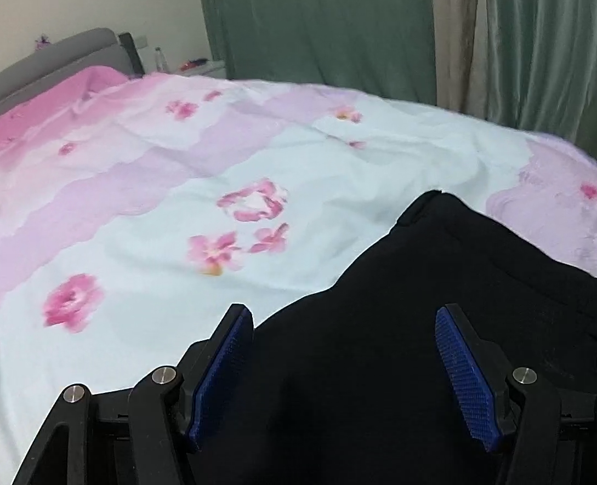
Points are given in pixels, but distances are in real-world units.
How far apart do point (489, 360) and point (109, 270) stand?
0.299 m

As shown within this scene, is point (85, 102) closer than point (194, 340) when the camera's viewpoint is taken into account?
No

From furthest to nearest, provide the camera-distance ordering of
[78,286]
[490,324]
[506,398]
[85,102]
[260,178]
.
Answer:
1. [85,102]
2. [260,178]
3. [78,286]
4. [490,324]
5. [506,398]

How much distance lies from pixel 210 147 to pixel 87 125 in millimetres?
443

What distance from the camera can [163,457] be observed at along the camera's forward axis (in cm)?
5.2

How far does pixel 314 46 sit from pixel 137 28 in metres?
1.195

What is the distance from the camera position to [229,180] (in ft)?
1.177

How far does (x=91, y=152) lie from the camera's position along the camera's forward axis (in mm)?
474

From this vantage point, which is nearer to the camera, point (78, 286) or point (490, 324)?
point (490, 324)

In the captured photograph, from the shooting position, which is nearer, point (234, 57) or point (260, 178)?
point (260, 178)

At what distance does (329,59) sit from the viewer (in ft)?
4.527

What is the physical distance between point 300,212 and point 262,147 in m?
0.141

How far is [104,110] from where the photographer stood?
69.9 cm

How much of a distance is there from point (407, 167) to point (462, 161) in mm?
63

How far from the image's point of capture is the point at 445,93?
1070mm

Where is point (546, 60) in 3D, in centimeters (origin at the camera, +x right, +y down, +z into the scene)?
(80.7, -60.8, 77.1)

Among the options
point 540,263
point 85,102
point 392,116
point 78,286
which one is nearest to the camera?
point 540,263

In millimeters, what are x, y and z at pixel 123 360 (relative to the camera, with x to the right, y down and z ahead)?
(-127, 84, 207)

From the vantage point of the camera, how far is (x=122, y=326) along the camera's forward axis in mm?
228

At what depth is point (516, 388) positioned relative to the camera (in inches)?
2.43

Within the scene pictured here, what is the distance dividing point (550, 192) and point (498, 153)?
8.0cm

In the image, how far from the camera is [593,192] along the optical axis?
0.247 metres

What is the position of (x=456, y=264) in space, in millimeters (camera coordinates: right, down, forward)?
(105, 16, 206)
